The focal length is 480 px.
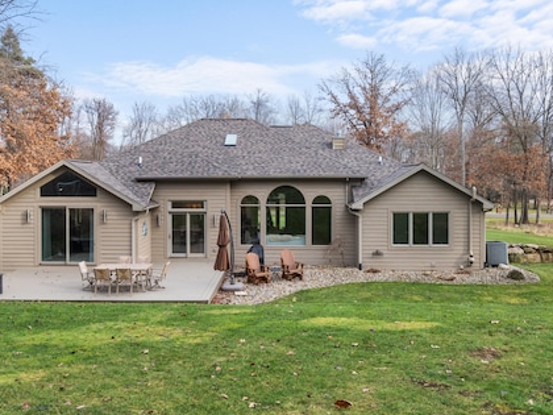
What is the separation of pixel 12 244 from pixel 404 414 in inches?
578

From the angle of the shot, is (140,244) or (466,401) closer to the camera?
(466,401)

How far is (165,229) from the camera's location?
18141 millimetres

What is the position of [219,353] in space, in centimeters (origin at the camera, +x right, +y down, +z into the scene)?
(-82, 205, 682)

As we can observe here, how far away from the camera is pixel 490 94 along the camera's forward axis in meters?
44.5

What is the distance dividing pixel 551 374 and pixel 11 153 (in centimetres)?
2954

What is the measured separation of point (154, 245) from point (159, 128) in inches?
1493

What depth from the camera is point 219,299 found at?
13067mm

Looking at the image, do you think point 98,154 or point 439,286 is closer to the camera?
point 439,286

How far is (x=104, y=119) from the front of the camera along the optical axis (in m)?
49.0

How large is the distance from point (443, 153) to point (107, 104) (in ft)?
115

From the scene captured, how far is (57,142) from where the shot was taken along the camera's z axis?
34.1 metres

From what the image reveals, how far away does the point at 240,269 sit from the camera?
1778cm

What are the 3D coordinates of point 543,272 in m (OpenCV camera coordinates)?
(9.67, 2.32, 18.15)

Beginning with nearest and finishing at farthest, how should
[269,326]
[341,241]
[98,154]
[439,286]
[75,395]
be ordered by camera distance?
[75,395]
[269,326]
[439,286]
[341,241]
[98,154]

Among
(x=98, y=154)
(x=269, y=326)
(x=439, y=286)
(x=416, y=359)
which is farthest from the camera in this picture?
(x=98, y=154)

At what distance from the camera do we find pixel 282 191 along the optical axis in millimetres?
18748

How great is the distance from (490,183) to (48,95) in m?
34.1

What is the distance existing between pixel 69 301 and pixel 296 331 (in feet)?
20.8

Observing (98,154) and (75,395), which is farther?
(98,154)

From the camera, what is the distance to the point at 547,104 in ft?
138

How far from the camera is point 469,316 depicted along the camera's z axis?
31.0 feet

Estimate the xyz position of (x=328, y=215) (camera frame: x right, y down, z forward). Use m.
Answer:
(2.00, 0.29, 18.84)
